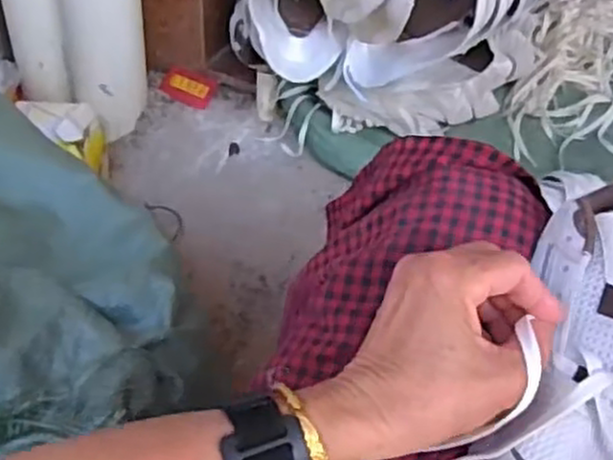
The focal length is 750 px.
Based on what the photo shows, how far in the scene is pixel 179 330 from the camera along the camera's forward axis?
0.621 metres

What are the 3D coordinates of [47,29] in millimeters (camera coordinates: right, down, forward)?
(-375, -291, 1074)

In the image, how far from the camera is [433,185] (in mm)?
447

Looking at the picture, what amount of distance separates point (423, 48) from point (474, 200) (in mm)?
477

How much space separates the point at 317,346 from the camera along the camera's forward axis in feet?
1.381

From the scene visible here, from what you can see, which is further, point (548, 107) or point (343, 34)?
point (548, 107)

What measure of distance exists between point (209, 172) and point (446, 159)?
0.647 m

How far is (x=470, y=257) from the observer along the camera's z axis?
1.167 feet

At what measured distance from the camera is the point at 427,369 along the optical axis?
34.0 cm

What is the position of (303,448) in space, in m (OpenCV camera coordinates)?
(-0.001, 0.095, 0.322)

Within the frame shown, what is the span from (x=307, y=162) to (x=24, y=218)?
16.40 inches

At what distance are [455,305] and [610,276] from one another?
113 millimetres

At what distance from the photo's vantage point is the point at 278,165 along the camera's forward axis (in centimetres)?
105.1

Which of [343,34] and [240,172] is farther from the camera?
[240,172]

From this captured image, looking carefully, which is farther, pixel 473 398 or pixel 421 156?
pixel 421 156

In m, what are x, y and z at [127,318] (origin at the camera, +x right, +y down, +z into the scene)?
(-0.150, 0.074, 0.622)

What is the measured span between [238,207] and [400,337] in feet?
2.284

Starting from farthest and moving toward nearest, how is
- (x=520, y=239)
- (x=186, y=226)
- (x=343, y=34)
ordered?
(x=186, y=226) → (x=343, y=34) → (x=520, y=239)

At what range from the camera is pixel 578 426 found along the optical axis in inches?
14.72

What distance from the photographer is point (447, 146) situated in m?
0.465

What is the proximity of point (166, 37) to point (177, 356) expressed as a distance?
0.652 meters

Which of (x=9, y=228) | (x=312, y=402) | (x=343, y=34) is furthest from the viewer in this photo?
(x=343, y=34)

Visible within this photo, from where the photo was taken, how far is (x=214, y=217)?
3.366 ft
